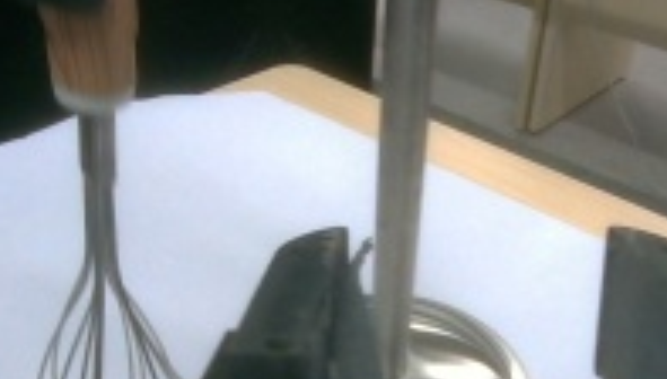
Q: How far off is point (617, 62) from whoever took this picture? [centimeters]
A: 222.1 centimeters
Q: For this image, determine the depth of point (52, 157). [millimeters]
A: 546 millimeters
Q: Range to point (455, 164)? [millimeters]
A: 585 millimeters
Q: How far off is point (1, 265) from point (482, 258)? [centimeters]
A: 28.7 centimeters
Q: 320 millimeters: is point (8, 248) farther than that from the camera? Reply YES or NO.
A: YES
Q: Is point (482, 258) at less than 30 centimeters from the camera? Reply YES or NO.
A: NO
